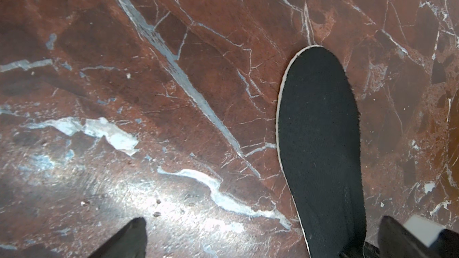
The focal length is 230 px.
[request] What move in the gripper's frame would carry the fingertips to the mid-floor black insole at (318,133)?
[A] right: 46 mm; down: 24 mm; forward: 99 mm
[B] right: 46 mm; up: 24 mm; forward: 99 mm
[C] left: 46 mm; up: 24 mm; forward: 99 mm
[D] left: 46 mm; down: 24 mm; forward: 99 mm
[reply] [A]
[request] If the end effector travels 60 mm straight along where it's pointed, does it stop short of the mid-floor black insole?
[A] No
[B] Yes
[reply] [B]
